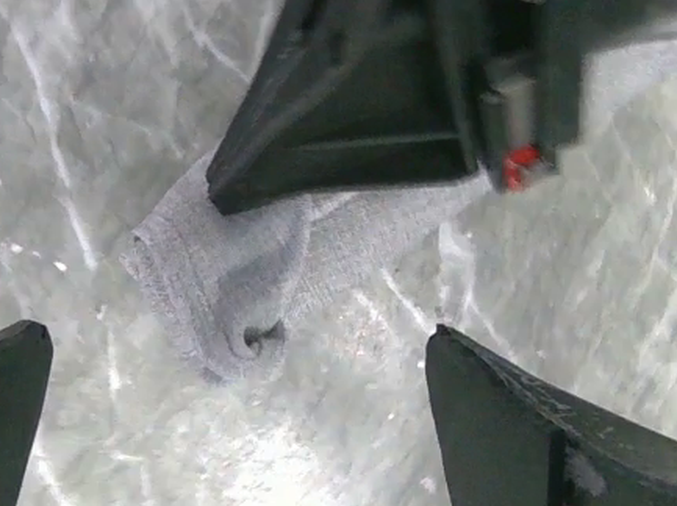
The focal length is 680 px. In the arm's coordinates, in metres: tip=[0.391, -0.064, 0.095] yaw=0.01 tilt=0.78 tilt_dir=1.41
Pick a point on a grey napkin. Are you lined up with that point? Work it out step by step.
Grey napkin: at (238, 274)
Spot straight below the gripper: (206, 277)
Gap right in the image: about 0.010 m
Gap up in the image: about 0.001 m
Image right, in the arm's axes = (cos(yaw), sin(yaw)) = (cos(0.01), sin(0.01)) = (1.000, 0.010)
Image up, in the arm's axes = (-sin(yaw), cos(yaw)) = (-0.010, 1.000)
Move = gap right * image right + gap up * image up = 0.010 * (1.000, 0.010) + 0.001 * (-0.010, 1.000) = (0.010, 0.001) m
Goal = tip + move = (0.391, -0.064) + (0.010, 0.001) = (0.401, -0.063) m
Length of the move = sqrt(0.010^2 + 0.001^2) = 0.010 m
Lined up (within 0.02 m)? 0.010 < 0.02, so yes
